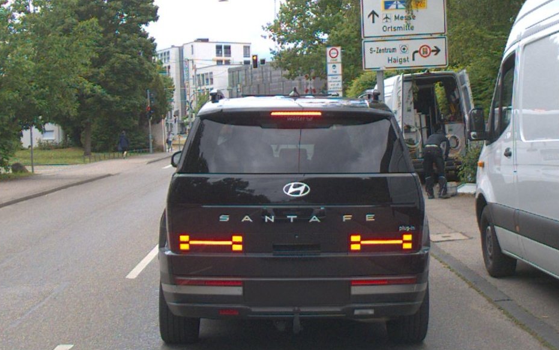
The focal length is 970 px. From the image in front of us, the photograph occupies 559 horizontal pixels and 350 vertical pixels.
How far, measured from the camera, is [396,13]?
2277 centimetres

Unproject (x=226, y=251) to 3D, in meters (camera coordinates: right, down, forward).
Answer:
(-0.33, 0.46, 6.16)

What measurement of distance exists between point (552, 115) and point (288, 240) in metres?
2.54

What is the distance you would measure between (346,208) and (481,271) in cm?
437

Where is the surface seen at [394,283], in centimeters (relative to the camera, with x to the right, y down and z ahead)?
(71, 64, 601)

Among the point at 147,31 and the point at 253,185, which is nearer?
the point at 253,185

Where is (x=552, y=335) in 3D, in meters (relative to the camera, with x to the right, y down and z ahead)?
(1.99, 1.11, 7.08)

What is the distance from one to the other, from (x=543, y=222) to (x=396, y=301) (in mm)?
2174

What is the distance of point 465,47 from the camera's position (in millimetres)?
24306

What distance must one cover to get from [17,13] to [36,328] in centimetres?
2639

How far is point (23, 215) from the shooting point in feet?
66.2

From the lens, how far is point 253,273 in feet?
19.9

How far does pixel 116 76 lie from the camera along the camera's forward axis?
58.9 m

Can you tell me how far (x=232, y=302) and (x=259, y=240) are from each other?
1.37ft

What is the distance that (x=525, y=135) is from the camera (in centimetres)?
816

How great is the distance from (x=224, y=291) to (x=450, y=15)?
66.7ft

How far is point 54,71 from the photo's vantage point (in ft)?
118

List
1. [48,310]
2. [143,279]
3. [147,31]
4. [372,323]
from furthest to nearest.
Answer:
[147,31]
[143,279]
[48,310]
[372,323]

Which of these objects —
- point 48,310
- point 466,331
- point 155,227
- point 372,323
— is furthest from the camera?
point 155,227

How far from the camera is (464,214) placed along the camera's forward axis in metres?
15.8

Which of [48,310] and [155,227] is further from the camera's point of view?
[155,227]

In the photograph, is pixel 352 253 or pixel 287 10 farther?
pixel 287 10

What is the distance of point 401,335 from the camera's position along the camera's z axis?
20.8 ft
